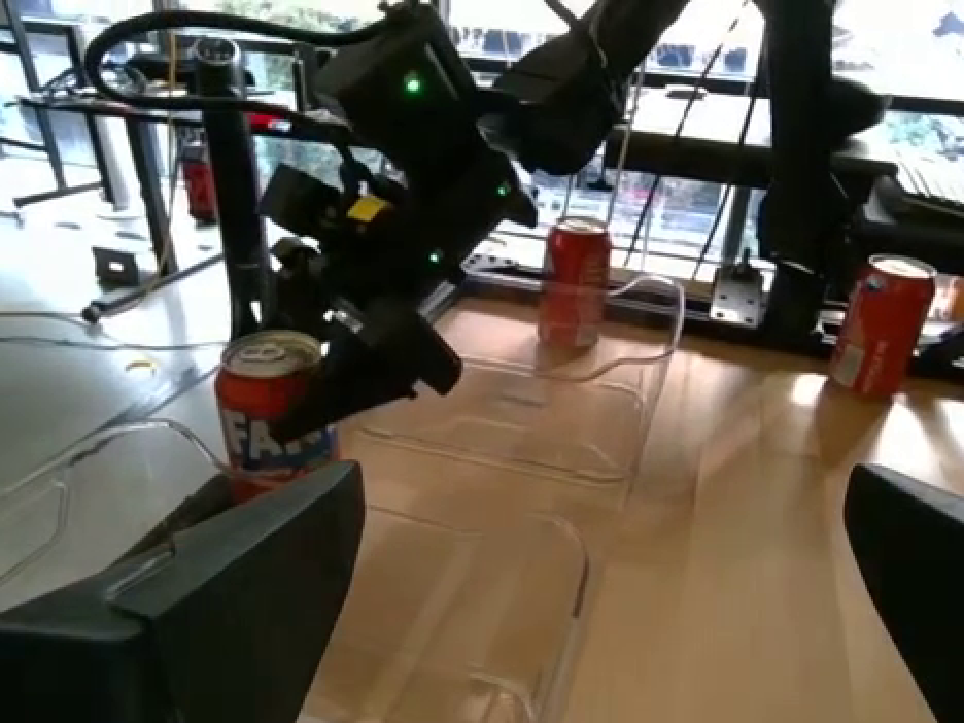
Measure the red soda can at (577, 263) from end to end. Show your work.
True size ≈ 12.5 cm
Edge pixels: (567, 347), (583, 216)
Size in pixels = √((583 − 567)² + (347 − 216)²) = 132 px
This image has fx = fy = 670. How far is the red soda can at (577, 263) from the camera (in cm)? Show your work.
Depth = focal length × true size ÷ size in pixels = 670 × 12.5 ÷ 132 = 63.4 cm
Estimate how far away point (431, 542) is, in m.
0.418
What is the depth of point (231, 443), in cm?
37.0
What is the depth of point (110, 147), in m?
3.313
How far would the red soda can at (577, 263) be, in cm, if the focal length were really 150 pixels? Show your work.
Depth = focal length × true size ÷ size in pixels = 150 × 12.5 ÷ 132 = 14.2 cm
